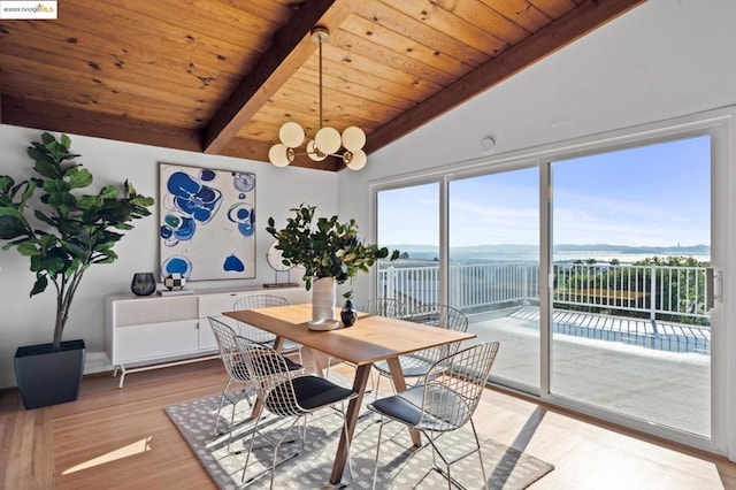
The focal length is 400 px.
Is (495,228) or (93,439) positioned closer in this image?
(93,439)

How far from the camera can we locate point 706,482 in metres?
2.23

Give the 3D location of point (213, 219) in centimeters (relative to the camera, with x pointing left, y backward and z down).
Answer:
(177, -458, -30)

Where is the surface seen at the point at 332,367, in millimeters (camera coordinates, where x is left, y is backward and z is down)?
(377, -4316, 1318)

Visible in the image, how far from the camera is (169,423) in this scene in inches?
117

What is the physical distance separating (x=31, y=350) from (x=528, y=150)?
4.53 meters

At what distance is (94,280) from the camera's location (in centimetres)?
392

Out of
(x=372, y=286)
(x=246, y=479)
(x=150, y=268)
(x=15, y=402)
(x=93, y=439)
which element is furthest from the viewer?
(x=372, y=286)

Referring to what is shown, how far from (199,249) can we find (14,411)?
2.04 m

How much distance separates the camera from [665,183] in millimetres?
2803

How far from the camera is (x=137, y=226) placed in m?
4.14

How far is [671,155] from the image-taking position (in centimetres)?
278

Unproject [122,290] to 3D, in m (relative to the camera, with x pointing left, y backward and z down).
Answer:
(2.48, -4.05, 0.46)

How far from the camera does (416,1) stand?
8.98ft

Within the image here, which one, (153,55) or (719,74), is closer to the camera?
(719,74)

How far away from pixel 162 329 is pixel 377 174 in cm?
293

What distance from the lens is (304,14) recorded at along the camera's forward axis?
2.63 metres

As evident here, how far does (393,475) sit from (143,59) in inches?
135

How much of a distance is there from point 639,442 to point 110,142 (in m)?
5.12

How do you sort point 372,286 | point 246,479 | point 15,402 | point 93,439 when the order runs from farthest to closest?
point 372,286
point 15,402
point 93,439
point 246,479

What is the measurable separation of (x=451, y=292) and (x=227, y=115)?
9.36 ft

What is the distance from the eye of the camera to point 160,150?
4.27 m

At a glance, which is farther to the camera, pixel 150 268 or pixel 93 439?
pixel 150 268
